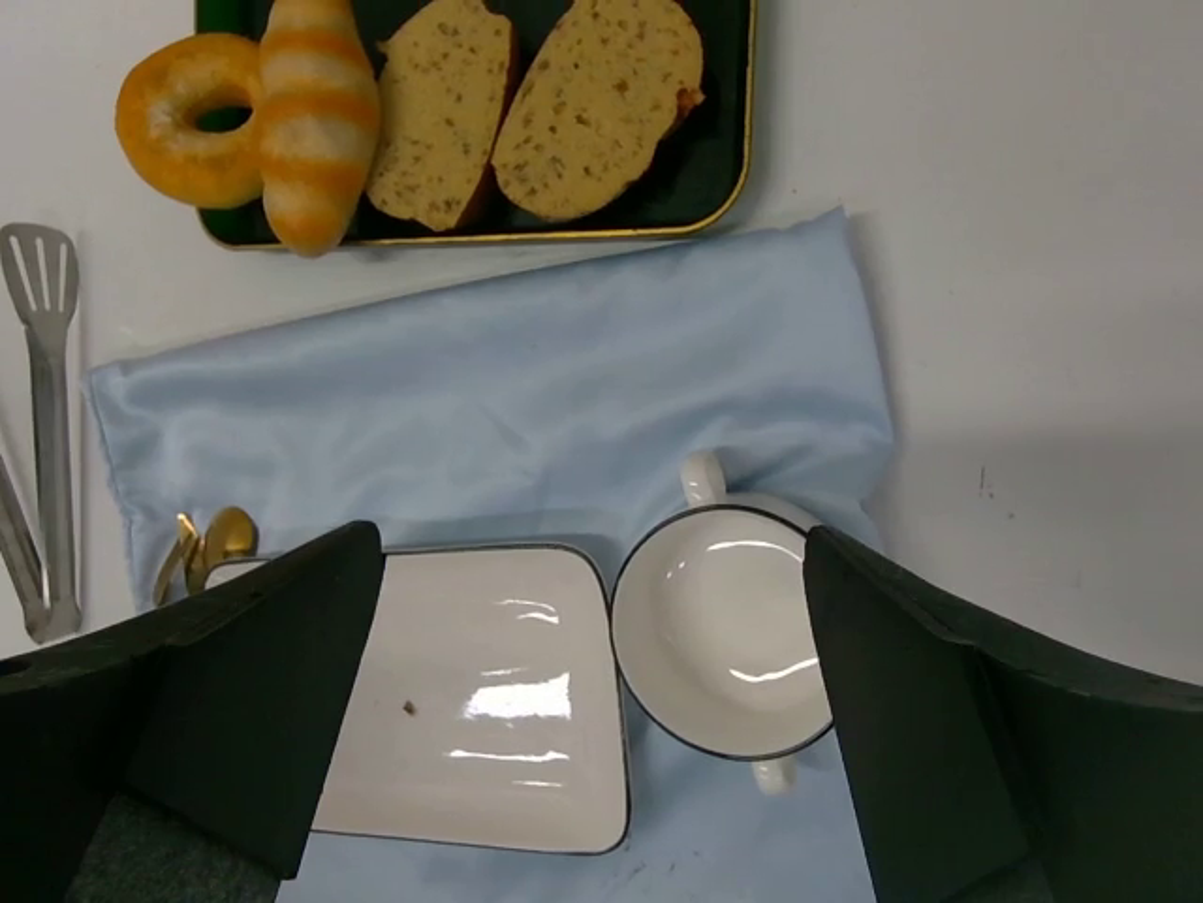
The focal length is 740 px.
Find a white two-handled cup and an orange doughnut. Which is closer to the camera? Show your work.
White two-handled cup: at (717, 657), depth ≈ 34.0 cm
Orange doughnut: at (202, 74), depth ≈ 37.9 cm
Compare the depths: 34.0 < 37.9
Answer: white two-handled cup
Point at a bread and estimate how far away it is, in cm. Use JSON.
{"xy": [611, 79], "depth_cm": 33.0}
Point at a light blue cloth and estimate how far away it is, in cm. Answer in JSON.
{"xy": [532, 405], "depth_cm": 37.2}
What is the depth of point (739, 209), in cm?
34.0
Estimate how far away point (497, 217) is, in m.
0.366
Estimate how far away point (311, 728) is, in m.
0.119
